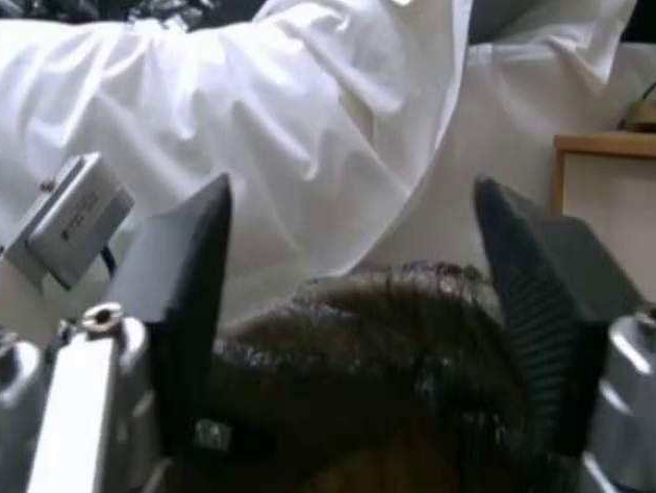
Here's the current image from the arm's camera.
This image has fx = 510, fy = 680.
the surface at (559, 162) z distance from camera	59.8cm
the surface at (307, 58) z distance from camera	44.8cm
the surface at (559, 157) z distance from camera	59.7cm
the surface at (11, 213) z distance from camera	38.4cm
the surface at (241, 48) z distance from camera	45.1cm
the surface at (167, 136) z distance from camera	42.1cm
